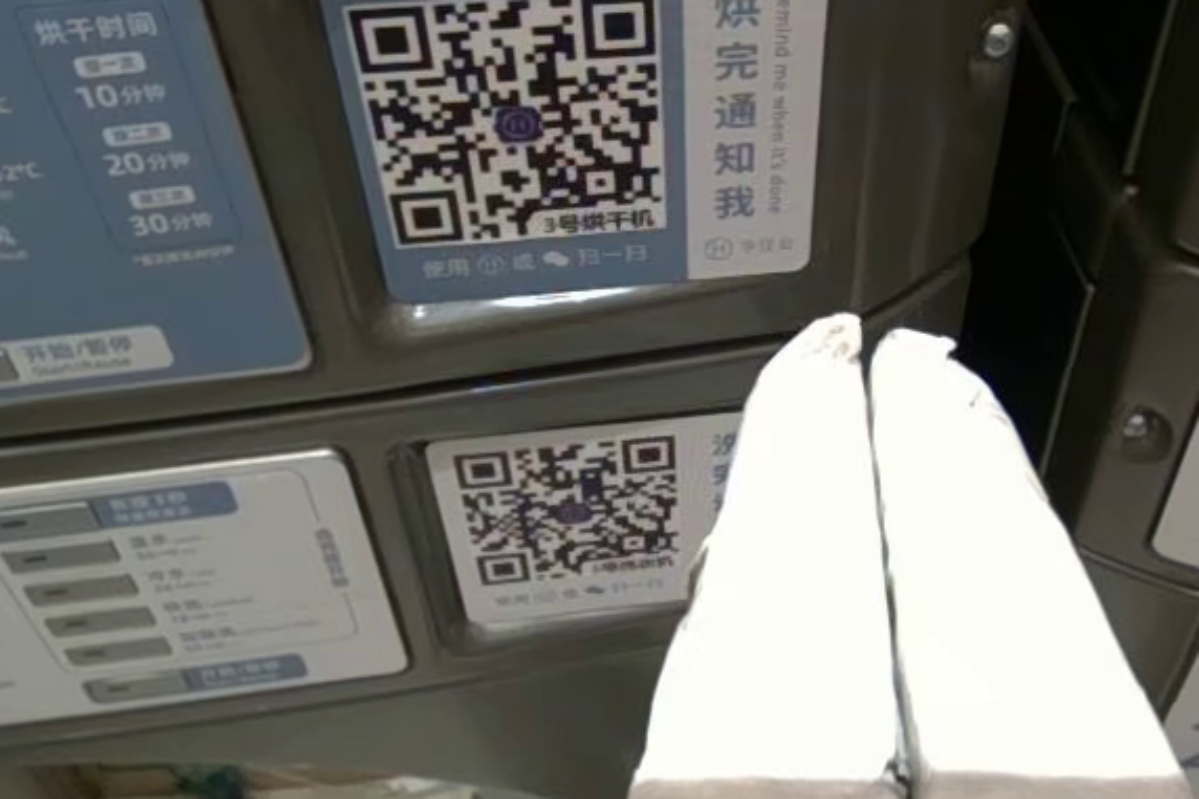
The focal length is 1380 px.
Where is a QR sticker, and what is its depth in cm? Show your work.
Pixel: (510, 80)
Edges: (368, 126), (663, 107)
Apparent span = sqrt((663 - 368)**2 + (126 - 107)**2) = 296 px
Actual span ~ 6.2 cm
Distance = focal length * actual span / apparent span = 1380 * 6.2 / 296 = 28.9 cm
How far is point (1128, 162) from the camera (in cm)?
38.3
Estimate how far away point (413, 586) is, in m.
0.404
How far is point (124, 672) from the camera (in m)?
0.407
